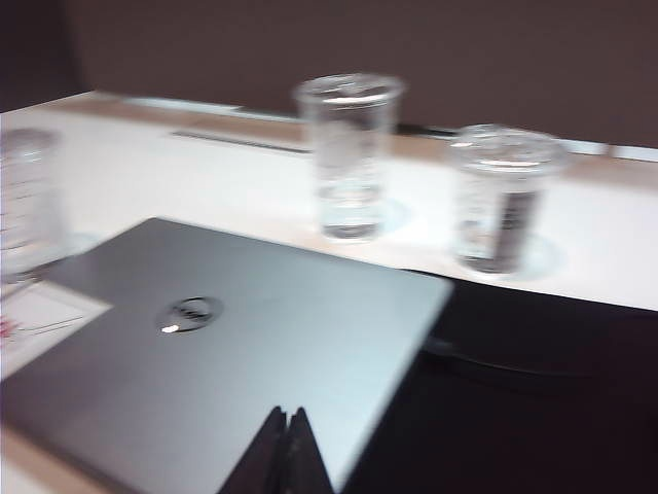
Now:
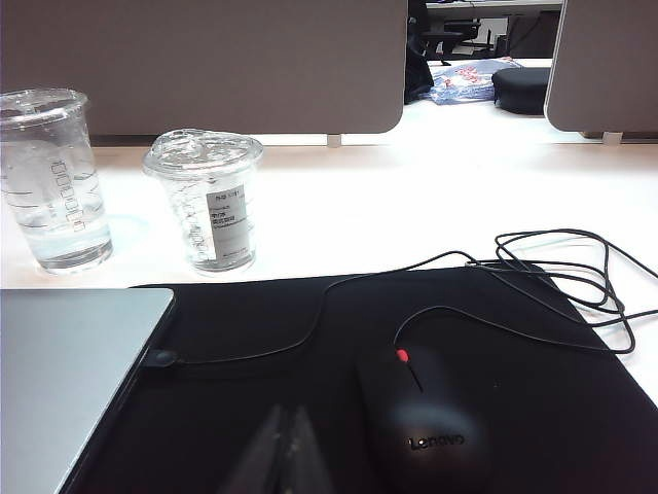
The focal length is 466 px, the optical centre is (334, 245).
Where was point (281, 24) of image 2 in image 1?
[579, 19]
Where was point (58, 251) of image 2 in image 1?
[338, 222]
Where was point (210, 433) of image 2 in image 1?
[492, 439]
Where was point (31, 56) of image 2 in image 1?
[324, 43]
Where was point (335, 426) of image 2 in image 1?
[637, 480]
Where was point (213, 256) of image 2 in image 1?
[488, 256]
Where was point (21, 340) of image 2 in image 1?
[317, 296]
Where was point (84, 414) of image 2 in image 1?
[377, 380]
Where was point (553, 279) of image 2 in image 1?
out of view
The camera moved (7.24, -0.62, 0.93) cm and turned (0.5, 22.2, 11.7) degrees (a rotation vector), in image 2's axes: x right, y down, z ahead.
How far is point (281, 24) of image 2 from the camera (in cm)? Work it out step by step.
In image 1: (579, 19)
Lens distortion: small
With the camera's turn undone = (579, 19) rotated by (-0.5, -22.2, -11.7) degrees = (336, 22)
Parallax in x = 336 - 281 = 55 px
Pixels from centre = 336 - 334 = 2 px
Depth = (focal length * move right - pixels from centre * move ahead) / parallax = (466 * 7.24 - 2 * 0.93) / 55 = (3373.84 - 1.86) / 55 = 3371.98 / 55 = 61.3 cm
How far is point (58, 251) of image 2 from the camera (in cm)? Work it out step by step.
In image 1: (338, 222)
Lens distortion: small
With the camera's turn undone = (338, 222) rotated by (-0.5, -22.2, -11.7) degrees = (145, 244)
Parallax in x = 145 - 58 = 87 px
Pixels from centre = 145 - 334 = -189 px
Depth = (focal length * move right - pixels from centre * move ahead) / parallax = (466 * 7.24 - (-189) * 0.93) / 87 = (3373.84 - (-175.77)) / 87 = 3549.61 / 87 = 40.8 cm
